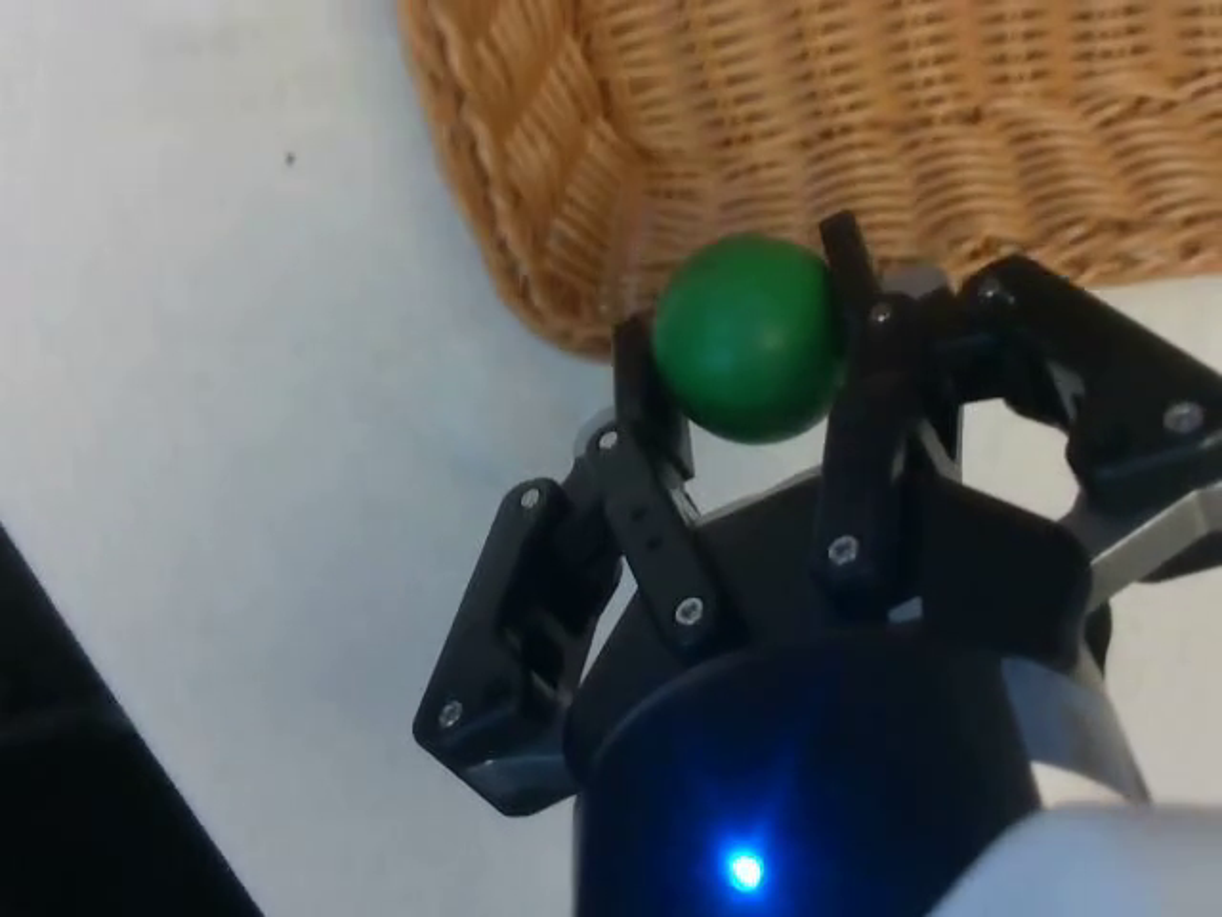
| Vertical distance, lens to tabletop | 13 inches |
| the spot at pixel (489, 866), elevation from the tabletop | 0 inches |
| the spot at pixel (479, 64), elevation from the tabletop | 2 inches |
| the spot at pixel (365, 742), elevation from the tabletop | 0 inches |
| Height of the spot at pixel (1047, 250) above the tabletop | 2 inches |
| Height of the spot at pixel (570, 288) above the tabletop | 2 inches |
